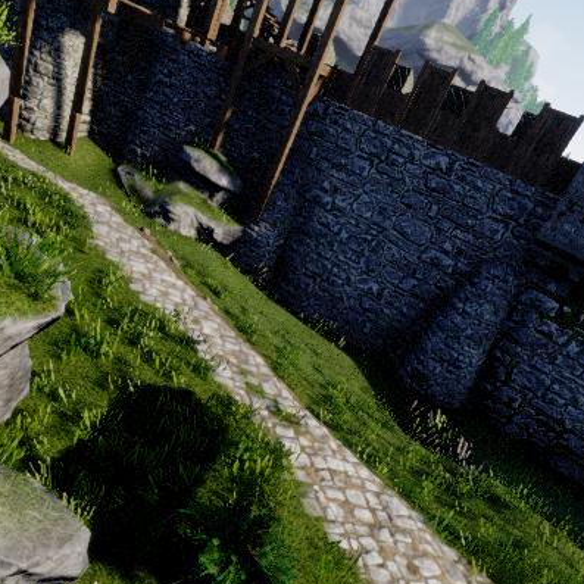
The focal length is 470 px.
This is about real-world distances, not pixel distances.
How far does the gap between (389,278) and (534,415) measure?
6676mm

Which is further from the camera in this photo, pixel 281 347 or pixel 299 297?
pixel 299 297

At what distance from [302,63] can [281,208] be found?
512cm

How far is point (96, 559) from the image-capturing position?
5021 millimetres

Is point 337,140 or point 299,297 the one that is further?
point 299,297

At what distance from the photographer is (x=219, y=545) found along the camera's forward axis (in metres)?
4.76

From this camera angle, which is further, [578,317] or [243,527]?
[578,317]

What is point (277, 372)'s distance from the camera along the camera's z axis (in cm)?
1171

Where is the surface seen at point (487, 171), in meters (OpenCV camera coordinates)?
(6.27, -3.91, 15.92)

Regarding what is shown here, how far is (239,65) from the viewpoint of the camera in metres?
17.7

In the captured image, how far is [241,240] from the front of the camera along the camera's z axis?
18822 mm

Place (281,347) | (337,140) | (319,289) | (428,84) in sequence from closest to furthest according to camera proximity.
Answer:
(281,347) < (428,84) < (337,140) < (319,289)

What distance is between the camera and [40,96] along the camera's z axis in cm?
1766

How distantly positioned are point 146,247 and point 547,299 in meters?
12.7

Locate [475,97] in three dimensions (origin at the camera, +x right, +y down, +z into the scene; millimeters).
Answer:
(5772, -6173, 15600)

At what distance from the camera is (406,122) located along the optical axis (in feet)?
54.7

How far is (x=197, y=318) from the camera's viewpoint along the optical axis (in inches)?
417

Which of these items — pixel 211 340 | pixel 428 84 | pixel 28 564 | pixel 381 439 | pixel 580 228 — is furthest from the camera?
pixel 428 84

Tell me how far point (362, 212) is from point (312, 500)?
12.6 m

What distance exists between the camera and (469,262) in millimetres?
16652

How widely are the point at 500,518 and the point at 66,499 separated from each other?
8.31 m

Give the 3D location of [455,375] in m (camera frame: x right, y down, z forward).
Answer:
(5.35, 2.79, 16.12)

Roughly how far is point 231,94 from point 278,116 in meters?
2.02
